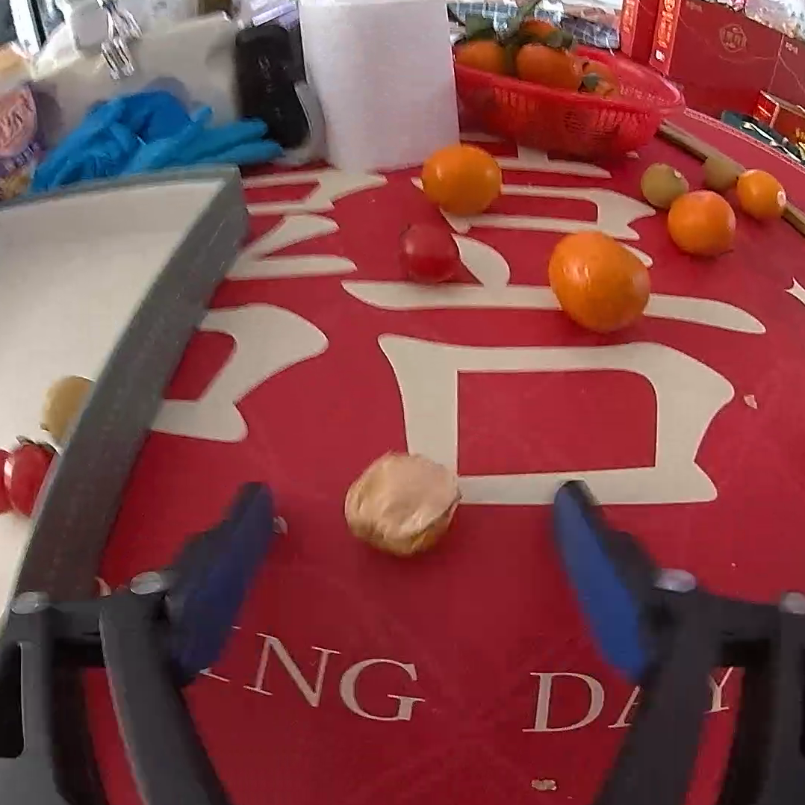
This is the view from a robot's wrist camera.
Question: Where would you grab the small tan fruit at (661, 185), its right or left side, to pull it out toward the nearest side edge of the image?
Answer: right

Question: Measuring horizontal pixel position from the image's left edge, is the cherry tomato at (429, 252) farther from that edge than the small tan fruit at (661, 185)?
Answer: no

